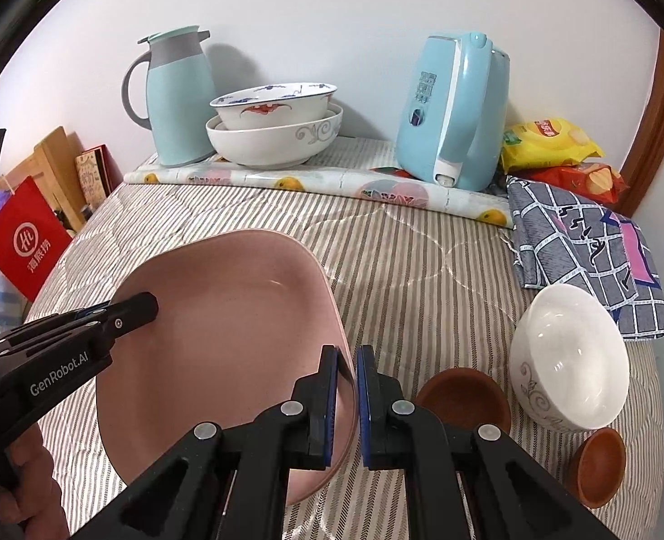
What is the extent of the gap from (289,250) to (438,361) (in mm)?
143

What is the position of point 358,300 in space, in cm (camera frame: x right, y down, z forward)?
(2.2, 2.7, 24.0)

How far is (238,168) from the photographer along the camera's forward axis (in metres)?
0.35

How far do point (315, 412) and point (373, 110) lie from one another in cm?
47.2

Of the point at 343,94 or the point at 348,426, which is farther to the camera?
the point at 343,94

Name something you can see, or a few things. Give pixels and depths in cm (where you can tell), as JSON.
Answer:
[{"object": "pale blue thermos jug", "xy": [174, 96], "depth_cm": 31.7}, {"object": "blue checked cloth", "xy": [591, 255]}, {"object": "fruit-print mat", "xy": [324, 182], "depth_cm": 31.9}, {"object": "white bowl", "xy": [573, 359], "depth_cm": 17.1}, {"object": "blue kettle", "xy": [455, 109], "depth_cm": 21.4}]

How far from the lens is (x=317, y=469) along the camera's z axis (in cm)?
6.2

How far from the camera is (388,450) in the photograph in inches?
2.47

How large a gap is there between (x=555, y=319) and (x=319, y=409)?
21.8cm

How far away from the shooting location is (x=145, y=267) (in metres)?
0.14

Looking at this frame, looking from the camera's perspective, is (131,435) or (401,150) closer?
(131,435)

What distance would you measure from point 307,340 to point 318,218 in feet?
0.59

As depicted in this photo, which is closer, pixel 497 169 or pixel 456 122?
pixel 456 122

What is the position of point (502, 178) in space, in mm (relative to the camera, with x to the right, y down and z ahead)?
(249, -139, 342)

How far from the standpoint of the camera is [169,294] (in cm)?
16.0

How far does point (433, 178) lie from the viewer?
0.32 metres

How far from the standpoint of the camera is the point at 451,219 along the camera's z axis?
12.11 inches

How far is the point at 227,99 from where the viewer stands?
355 mm
